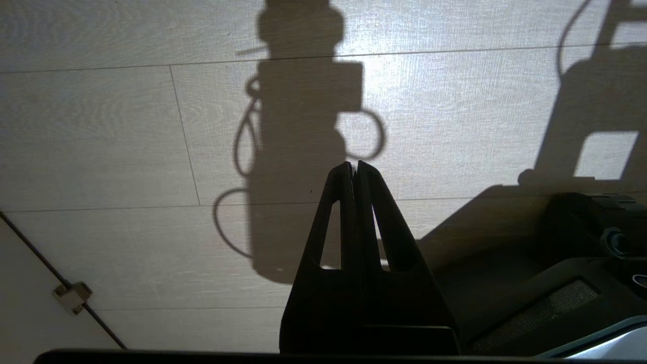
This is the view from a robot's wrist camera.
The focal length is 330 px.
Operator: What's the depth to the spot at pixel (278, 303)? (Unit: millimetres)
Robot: 553 mm
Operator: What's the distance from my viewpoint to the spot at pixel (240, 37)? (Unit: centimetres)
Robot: 39.1 cm
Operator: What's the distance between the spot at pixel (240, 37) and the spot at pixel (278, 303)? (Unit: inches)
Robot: 16.0 in
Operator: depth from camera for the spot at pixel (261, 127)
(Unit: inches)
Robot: 17.1 in
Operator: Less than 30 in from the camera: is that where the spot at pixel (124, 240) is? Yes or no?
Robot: yes
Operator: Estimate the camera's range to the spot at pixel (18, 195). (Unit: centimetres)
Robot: 48.6 cm
